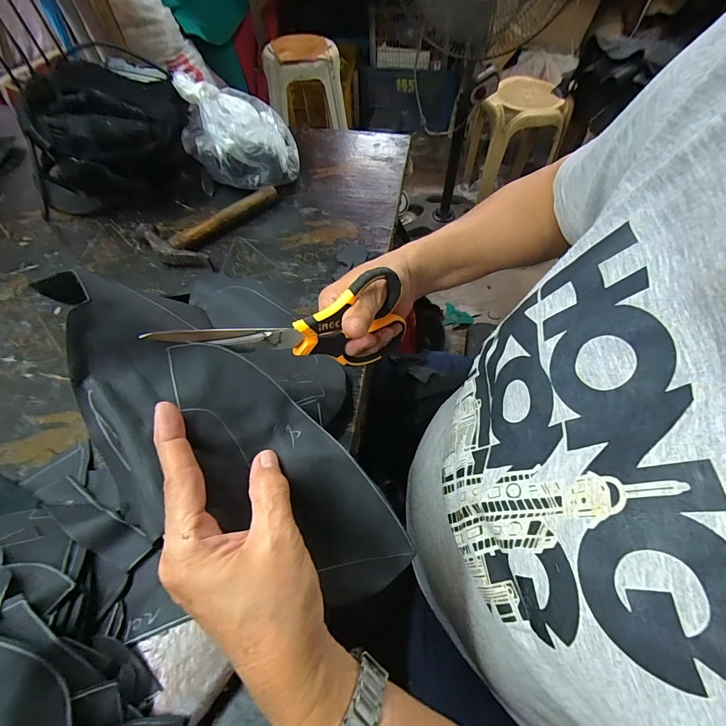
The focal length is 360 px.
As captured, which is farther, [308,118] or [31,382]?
[308,118]

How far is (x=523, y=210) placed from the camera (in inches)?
13.35

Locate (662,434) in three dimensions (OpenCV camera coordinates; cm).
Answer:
(12.3, 3.0, 14.8)

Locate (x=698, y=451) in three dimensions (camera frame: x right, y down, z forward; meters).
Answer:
(0.125, 0.033, 0.134)

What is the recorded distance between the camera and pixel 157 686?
22.9 centimetres

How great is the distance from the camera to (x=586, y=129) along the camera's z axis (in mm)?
1269

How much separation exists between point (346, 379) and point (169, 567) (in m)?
0.22

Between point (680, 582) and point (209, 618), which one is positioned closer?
point (680, 582)

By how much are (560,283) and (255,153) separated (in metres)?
0.46

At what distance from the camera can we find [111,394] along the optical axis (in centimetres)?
20.9

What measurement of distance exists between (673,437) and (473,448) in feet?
0.43

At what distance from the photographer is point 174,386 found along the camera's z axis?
0.22 m

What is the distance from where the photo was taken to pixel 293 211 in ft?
1.74

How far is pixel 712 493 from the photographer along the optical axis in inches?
5.08

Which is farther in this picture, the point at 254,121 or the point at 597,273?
the point at 254,121

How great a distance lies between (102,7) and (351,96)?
42.96 inches

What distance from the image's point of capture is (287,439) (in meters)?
0.24

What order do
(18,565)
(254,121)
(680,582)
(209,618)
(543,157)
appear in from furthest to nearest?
(543,157), (254,121), (18,565), (209,618), (680,582)

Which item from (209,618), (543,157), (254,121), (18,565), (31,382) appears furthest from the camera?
(543,157)

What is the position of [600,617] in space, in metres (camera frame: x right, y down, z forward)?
(0.098, 0.105, 0.149)

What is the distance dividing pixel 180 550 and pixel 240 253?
0.40 meters

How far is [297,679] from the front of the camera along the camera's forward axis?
0.16 m

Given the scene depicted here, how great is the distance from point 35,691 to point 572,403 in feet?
1.08
